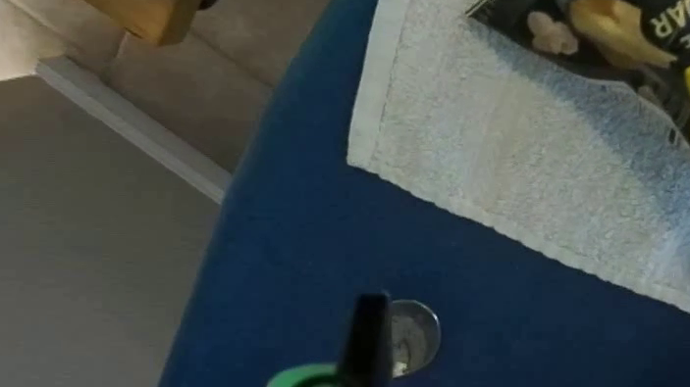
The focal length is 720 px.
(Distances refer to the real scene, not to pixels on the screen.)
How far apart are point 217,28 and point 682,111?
1062 mm

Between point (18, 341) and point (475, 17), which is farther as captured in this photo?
point (18, 341)

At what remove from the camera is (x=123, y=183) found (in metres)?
1.127

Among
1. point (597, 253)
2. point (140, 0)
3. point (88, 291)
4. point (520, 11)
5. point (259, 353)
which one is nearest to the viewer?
point (520, 11)

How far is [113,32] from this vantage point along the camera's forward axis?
1.261 meters

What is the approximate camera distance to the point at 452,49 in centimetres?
29.3

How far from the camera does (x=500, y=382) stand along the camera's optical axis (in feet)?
1.082

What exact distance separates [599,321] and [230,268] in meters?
0.176

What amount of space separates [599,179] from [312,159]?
12.6 centimetres

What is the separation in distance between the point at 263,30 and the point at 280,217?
89.9 centimetres

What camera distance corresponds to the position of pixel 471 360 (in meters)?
0.331

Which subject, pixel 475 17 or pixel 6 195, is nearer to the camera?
pixel 475 17

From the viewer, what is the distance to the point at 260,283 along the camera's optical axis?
355mm

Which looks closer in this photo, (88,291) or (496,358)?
(496,358)

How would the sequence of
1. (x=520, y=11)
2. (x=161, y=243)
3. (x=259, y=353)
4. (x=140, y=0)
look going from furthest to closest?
(x=161, y=243), (x=140, y=0), (x=259, y=353), (x=520, y=11)

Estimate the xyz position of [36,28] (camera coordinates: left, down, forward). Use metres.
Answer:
(0.500, -0.270, 1.294)

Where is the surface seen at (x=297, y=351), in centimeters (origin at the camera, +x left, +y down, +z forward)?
(2.3, 7.8, 36.0)

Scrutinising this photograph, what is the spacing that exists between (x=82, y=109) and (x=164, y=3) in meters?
0.888

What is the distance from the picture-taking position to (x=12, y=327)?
803mm

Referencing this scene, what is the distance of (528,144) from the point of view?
0.294 meters

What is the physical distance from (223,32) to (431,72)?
0.966 meters

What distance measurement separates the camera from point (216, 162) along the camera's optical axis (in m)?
1.295

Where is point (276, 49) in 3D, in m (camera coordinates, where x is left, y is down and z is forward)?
(0.106, -0.231, 1.200)
